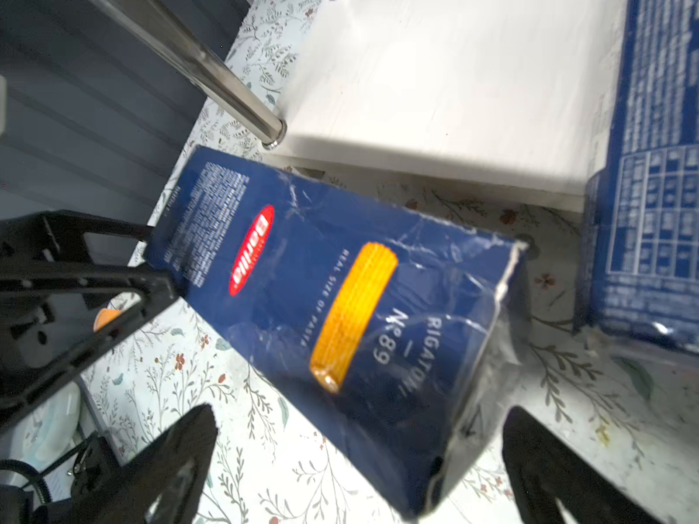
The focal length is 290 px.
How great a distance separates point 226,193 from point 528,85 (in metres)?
0.175

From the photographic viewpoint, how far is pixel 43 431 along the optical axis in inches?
16.33

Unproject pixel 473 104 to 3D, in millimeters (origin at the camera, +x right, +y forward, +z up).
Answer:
(77, 178, 91)

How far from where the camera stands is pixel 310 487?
9.06 inches

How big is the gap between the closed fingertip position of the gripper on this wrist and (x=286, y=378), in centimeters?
2.8

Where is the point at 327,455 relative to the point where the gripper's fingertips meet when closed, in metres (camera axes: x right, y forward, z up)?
(-0.021, 0.135, -0.091)

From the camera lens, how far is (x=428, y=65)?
205 millimetres

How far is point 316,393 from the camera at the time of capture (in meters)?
0.091

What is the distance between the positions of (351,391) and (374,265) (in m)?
0.035

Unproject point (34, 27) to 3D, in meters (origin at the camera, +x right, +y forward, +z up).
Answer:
(-0.417, 0.400, 0.290)

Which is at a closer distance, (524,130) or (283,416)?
(524,130)

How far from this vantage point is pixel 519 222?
0.205 m

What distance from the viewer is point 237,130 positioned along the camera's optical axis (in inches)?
17.58

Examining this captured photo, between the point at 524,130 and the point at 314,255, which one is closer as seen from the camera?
the point at 314,255

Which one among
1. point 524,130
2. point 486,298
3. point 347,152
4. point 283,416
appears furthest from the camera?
point 283,416

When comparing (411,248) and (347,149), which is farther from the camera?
(347,149)

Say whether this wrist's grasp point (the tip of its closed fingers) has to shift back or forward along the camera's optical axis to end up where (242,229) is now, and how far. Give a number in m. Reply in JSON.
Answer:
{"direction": "forward", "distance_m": 0.039}

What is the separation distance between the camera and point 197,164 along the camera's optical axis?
17.2 centimetres

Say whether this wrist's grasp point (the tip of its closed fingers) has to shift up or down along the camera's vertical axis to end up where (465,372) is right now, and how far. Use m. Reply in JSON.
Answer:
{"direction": "up", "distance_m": 0.024}

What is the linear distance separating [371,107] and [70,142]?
19.56 inches

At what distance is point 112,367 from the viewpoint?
43.7 centimetres

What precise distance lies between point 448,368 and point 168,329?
415 millimetres

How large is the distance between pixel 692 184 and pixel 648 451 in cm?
13.3

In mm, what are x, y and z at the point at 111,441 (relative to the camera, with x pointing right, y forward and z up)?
(-302, 389, -214)

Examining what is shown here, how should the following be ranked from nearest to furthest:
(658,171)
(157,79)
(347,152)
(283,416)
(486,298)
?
(486,298) → (658,171) → (347,152) → (283,416) → (157,79)

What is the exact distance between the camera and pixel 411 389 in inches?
3.04

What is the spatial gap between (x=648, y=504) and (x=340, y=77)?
0.322 meters
